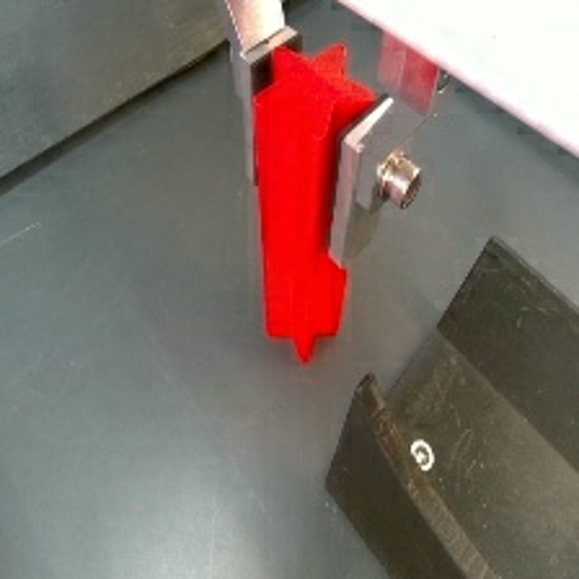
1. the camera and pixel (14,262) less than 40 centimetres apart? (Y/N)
Y
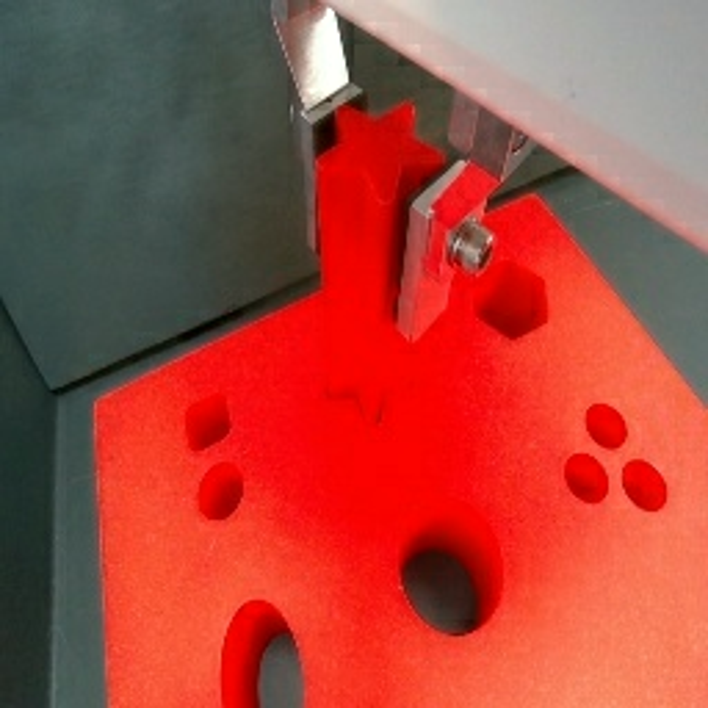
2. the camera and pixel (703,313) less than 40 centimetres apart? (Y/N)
Y
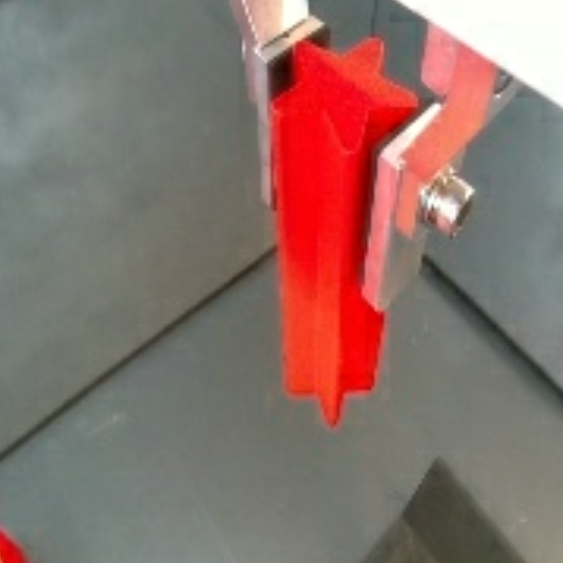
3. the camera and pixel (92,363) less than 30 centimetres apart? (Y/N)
N
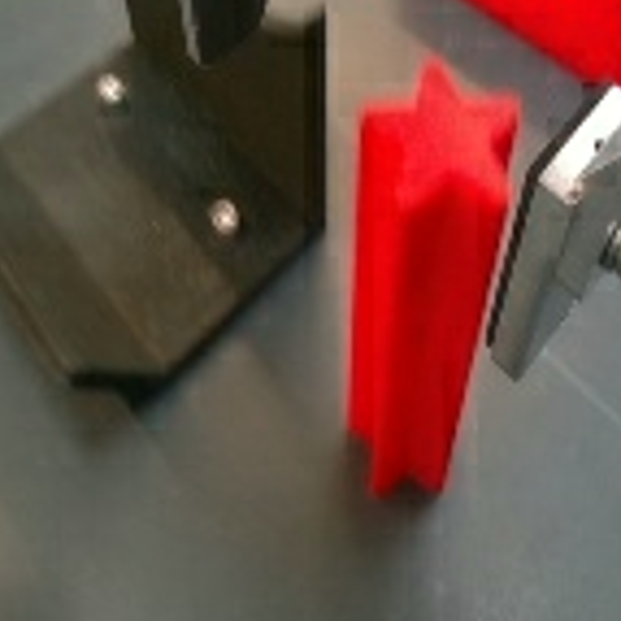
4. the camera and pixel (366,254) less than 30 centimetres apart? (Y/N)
Y
